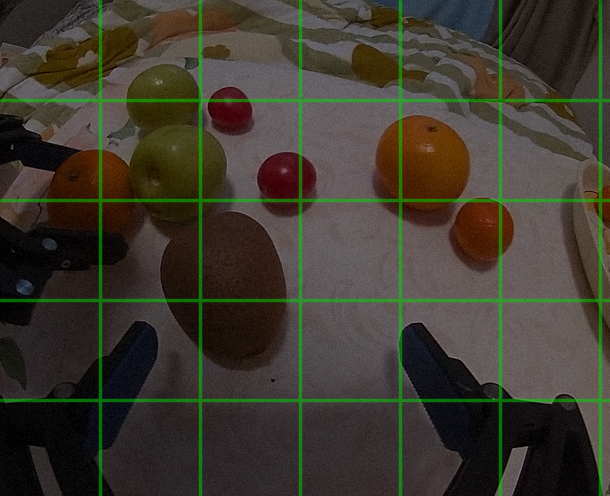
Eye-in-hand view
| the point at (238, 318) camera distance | 110 millimeters |
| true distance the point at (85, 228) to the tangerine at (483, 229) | 213 millimeters |
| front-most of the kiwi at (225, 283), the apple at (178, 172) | The kiwi |
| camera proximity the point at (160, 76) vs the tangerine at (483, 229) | The tangerine at (483, 229) |
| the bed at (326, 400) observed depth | 126 millimeters |
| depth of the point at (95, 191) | 129 millimeters |
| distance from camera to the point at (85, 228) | 131 millimeters |
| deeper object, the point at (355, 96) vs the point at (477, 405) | The point at (355, 96) |
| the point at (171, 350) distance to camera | 131 millimeters |
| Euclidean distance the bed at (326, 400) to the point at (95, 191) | 154 millimeters |
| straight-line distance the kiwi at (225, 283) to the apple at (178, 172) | 63 millimeters |
